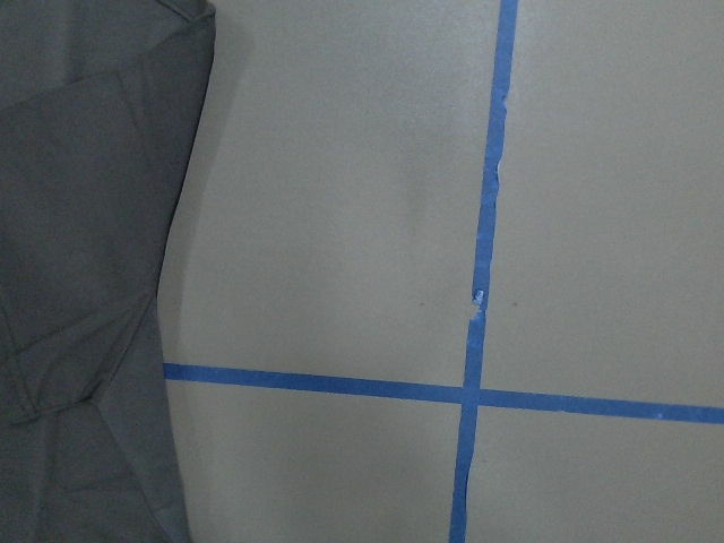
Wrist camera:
Please compute the straight-line distance between point (172,456) and point (144,110).
[1] 9.7 centimeters
[2] 20.6 centimeters
[2] 20.6 centimeters
Quick sanity check: point (377,413) more than 50 centimeters out from the camera?
[1] No
[2] Yes
[1] No
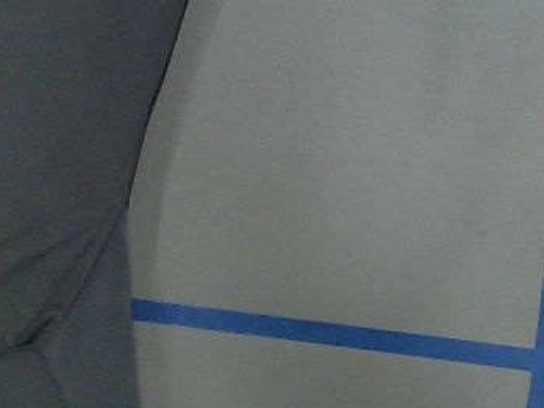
Please compute the straight-line distance between point (133,317) and point (281,128).
[1] 5.0 centimeters
[2] 10.6 centimeters
[3] 2.3 centimeters
[4] 1.1 centimeters
[2] 10.6 centimeters
Quick sanity check: point (281,128) more than 20 centimeters out from the camera?
[1] Yes
[2] No
[1] Yes
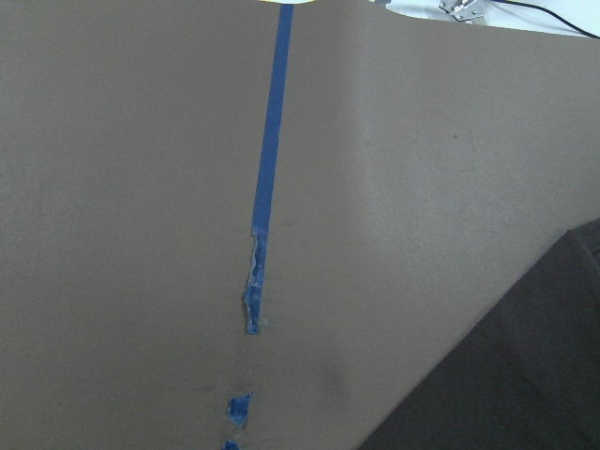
Please compute the straight-line distance between point (209,320) and point (524,179).
[1] 21.2 centimeters
[2] 39.5 centimeters
[1] 21.2 centimeters
Quick sanity check: point (153,245) more than 10 centimeters out from the camera?
[1] No
[2] Yes
[2] Yes
